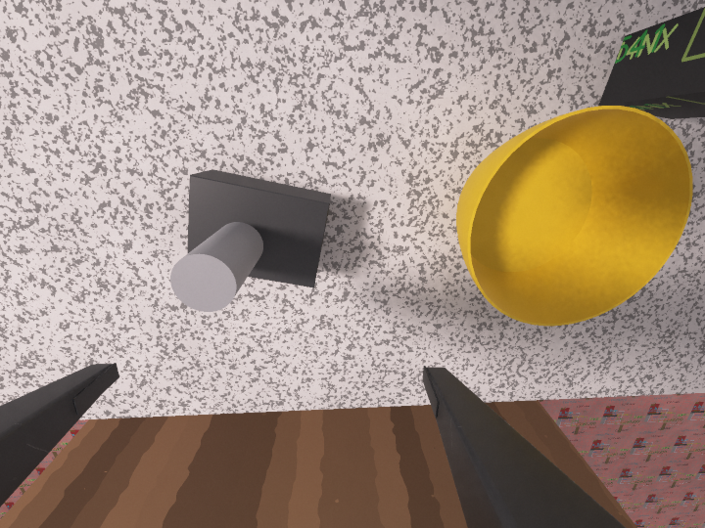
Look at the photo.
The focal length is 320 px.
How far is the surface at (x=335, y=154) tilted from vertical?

90°

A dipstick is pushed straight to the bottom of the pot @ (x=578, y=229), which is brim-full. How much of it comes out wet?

4.7 cm

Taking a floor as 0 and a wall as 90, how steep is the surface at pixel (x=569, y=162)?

0°

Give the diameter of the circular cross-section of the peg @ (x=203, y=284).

2.4 cm

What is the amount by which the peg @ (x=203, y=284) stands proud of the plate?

5.0 cm

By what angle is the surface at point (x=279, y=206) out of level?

0°

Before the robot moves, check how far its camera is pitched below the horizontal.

69°

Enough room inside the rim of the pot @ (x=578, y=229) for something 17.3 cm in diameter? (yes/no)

no

